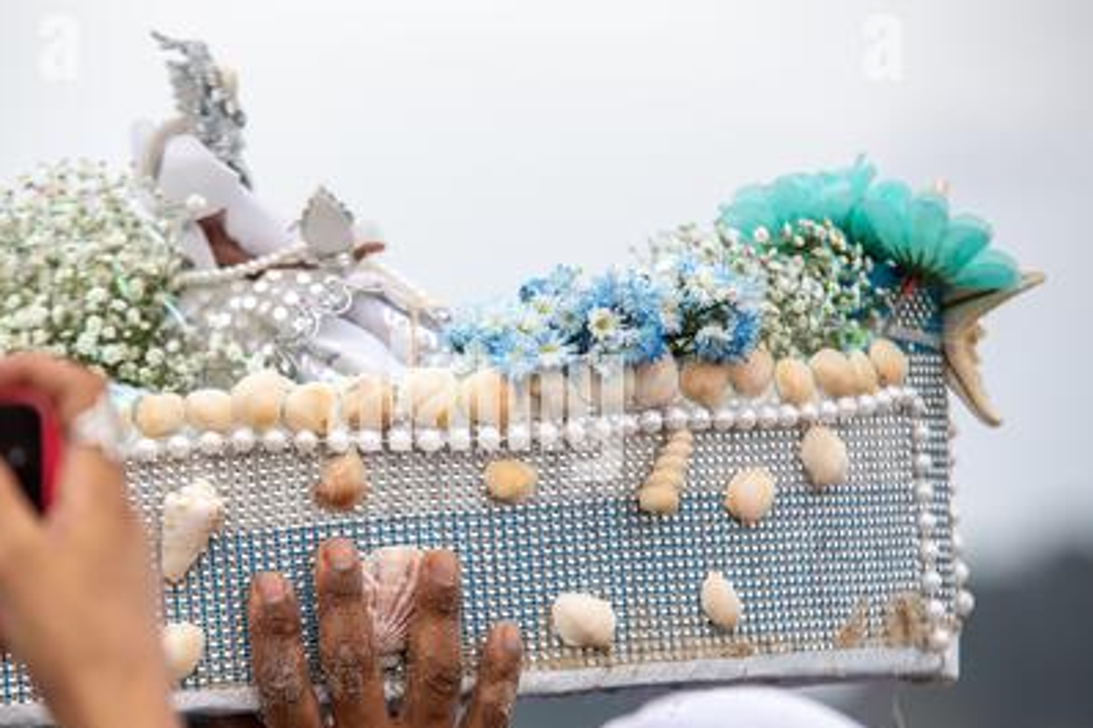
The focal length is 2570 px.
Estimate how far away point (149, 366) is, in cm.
115.8
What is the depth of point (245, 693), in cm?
108.6
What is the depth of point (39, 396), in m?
0.721
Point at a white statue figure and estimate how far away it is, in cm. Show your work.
Position in the image: (270, 256)
Opposite edges: (157, 37), (388, 374)
Apparent size = sqrt((388 - 157)**2 + (374 - 37)**2) = 409 px
Physical size ~ 19.0 cm
Depth = focal length * physical size / apparent size = 2570 * 19.0 / 409 = 119.4 cm
